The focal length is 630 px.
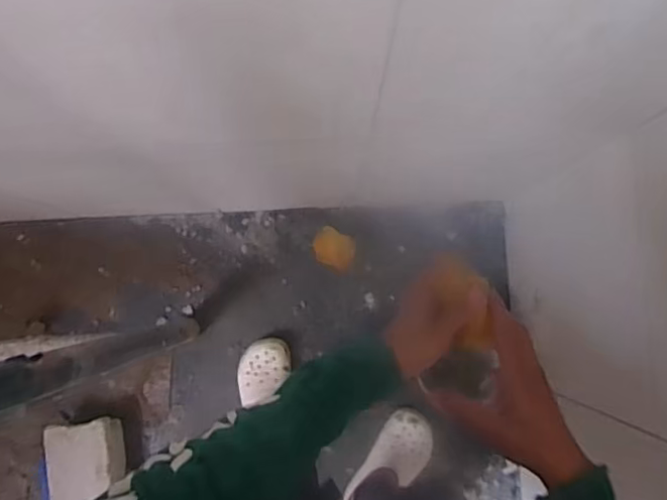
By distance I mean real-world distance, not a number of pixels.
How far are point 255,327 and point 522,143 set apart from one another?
0.702 metres

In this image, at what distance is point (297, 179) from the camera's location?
3.894ft

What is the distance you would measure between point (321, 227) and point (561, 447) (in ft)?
3.029

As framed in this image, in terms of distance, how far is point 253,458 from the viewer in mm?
496

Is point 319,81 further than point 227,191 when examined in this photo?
No

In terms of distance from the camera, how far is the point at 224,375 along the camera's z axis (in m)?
1.408

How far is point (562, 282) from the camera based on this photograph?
3.830 ft

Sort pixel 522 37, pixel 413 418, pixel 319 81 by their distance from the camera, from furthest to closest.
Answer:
pixel 413 418 > pixel 522 37 > pixel 319 81

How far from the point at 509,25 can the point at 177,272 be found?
0.877 m

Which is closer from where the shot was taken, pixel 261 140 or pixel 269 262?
pixel 261 140

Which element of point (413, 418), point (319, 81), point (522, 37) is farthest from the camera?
point (413, 418)

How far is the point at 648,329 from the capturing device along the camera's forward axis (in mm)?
797

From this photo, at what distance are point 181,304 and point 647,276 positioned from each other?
98.5 centimetres

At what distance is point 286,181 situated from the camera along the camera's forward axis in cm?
119.1

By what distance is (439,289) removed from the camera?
1.950ft

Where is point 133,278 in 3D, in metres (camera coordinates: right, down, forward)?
(-0.462, 0.067, 1.450)

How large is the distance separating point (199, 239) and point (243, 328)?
0.227 m

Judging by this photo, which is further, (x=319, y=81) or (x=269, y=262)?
(x=269, y=262)

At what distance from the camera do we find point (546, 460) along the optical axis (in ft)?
1.803

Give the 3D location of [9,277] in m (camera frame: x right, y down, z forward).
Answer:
(-0.738, 0.063, 1.429)

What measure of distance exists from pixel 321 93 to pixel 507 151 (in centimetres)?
45.6

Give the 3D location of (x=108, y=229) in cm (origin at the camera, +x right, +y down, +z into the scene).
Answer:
(-51.6, -4.7, 143.7)

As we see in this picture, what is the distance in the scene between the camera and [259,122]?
1.090 meters
